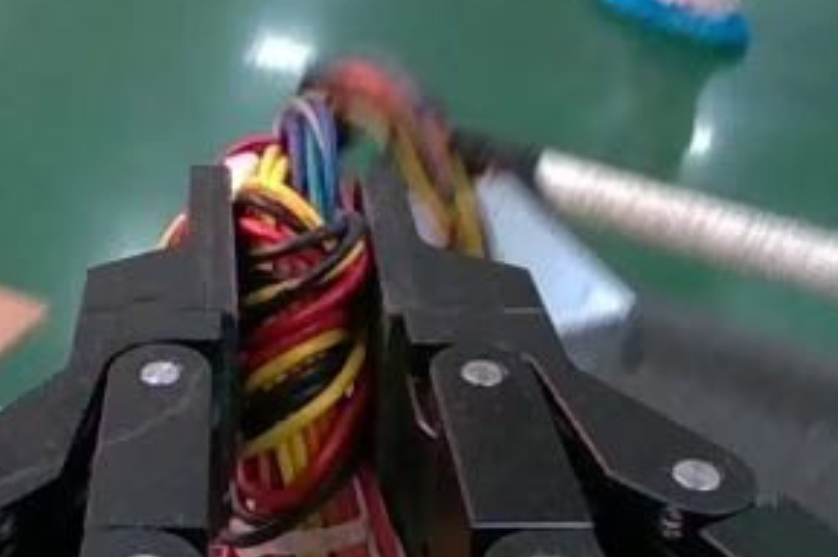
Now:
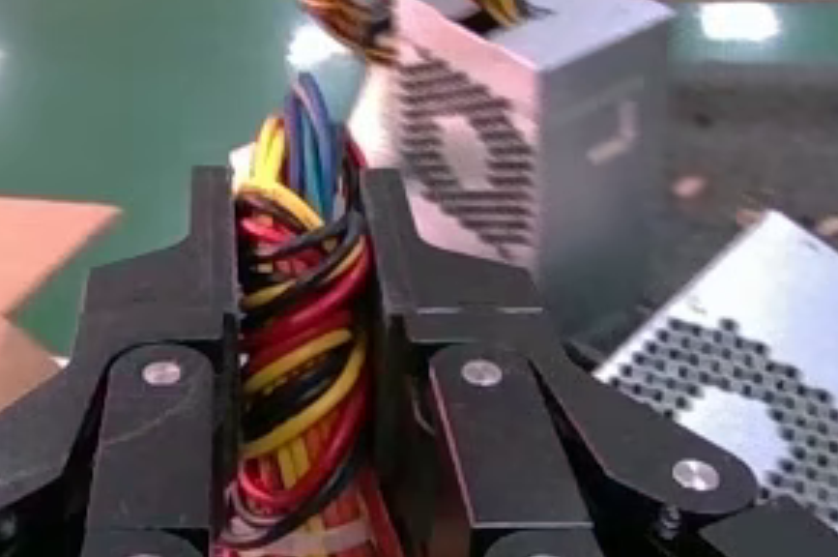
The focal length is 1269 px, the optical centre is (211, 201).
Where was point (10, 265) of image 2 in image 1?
out of view
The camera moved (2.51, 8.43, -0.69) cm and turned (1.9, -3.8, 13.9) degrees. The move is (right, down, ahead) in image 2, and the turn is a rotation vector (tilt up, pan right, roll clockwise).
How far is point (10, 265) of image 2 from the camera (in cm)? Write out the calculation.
In image 1: out of view, so can't triangulate
Depth by eye ~ 57.9 cm
